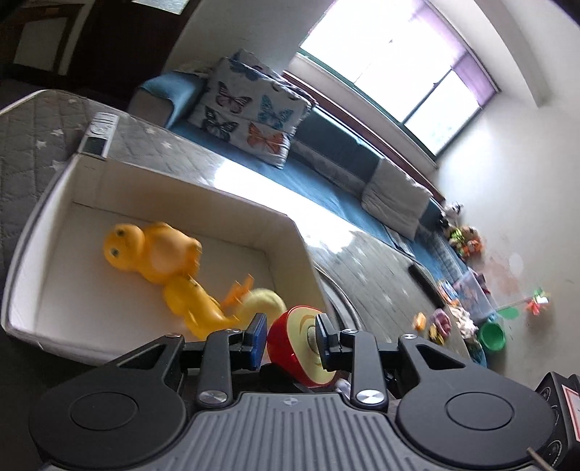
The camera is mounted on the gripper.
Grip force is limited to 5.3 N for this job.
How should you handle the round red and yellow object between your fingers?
Hold it with a gentle, steady grip so you don't squash or drop it.

Camera-to-point at (160, 265) range? Use a full sentence.
The estimated depth of the point at (160, 265) from the camera is 221 millimetres.

Find the real distance, not the image one, between the white box at (282, 232) and the point at (160, 265). Use a full sentence.
In the real scene, the white box at (282, 232) and the point at (160, 265) are separated by 175 millimetres, point to point.

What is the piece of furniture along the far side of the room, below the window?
A blue sofa with cushions

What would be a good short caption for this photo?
Gripper beside an open box of yellow objects

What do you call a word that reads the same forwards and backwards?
A palindrome

Could you figure out which of the quilted counter at (173, 152) and the point at (97, 251) is farther away? Use a full sentence.
Seen from the camera, of the quilted counter at (173, 152) and the point at (97, 251) the further one is the quilted counter at (173, 152).

How far away does the point at (97, 423) sit from the point where this was shot? Use a full sentence.
The estimated depth of the point at (97, 423) from the camera is 41 millimetres.

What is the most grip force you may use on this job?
5.3 N

